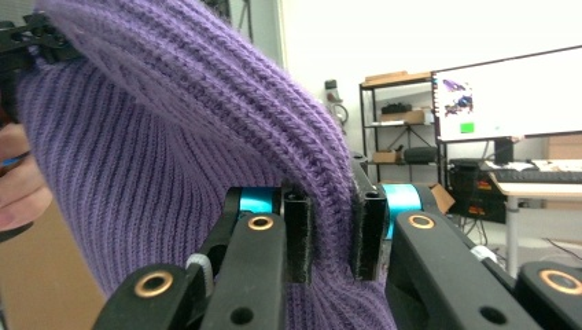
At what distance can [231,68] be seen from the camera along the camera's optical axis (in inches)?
3.16

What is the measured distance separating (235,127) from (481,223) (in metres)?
2.831

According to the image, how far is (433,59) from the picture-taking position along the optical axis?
277.9 centimetres

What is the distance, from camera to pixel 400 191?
0.288 ft

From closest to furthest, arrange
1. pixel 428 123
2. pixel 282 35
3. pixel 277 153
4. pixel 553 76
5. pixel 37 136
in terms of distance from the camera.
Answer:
pixel 277 153, pixel 37 136, pixel 553 76, pixel 428 123, pixel 282 35

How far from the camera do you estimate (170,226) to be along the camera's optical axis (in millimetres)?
141

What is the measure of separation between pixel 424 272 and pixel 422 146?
324.8cm

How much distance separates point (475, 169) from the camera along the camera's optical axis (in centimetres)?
242.0

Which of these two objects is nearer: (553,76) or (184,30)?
(184,30)

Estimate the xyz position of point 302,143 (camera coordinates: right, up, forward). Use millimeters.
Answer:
(3, 6, 85)

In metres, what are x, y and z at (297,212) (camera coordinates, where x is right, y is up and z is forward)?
(0.002, -0.014, 0.085)

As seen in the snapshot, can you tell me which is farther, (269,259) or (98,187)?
(98,187)

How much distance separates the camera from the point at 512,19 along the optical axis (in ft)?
7.889

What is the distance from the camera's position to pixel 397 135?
124.14 inches

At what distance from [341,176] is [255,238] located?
0.033 meters

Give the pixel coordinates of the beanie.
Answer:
[172,129]

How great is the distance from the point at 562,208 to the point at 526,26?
173.5cm

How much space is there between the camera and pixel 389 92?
3.102 meters
